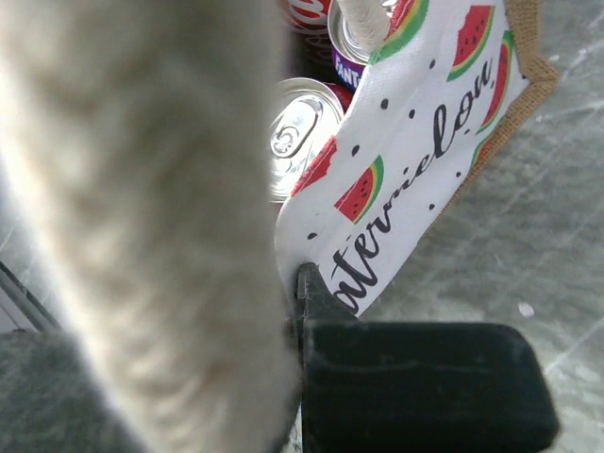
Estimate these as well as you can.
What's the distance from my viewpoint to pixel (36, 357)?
3.2 cm
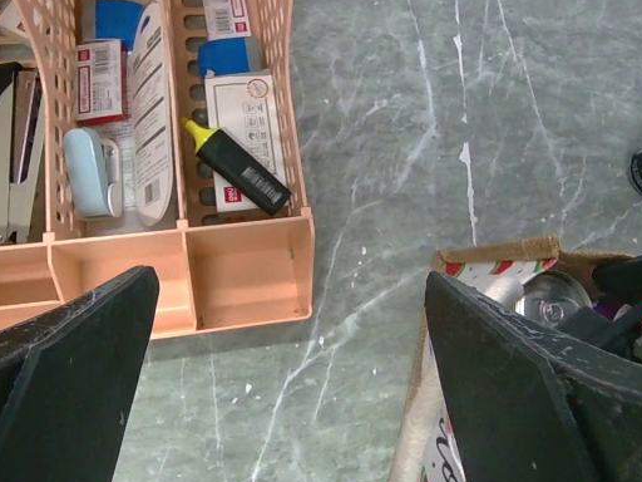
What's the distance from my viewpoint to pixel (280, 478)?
36.7 cm
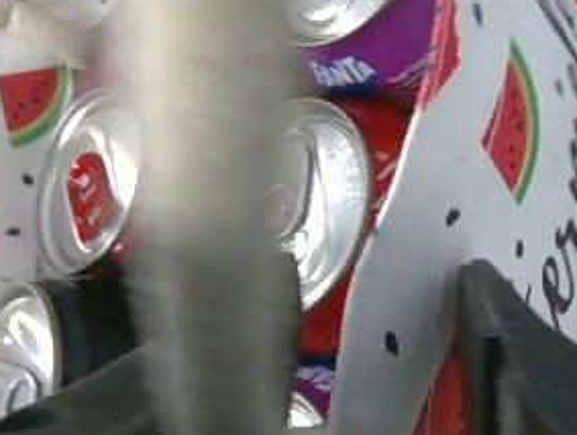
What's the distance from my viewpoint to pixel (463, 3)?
13.6 cm
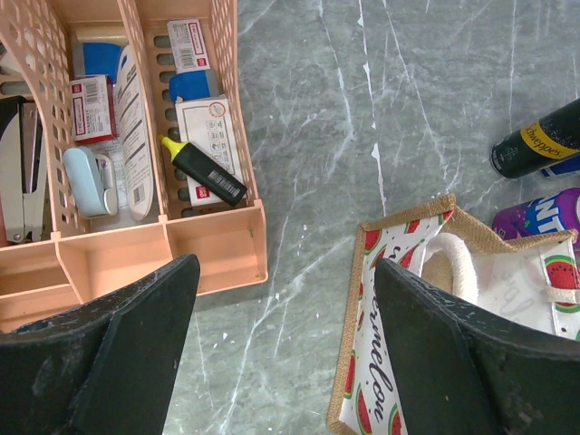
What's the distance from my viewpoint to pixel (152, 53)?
40.7 cm
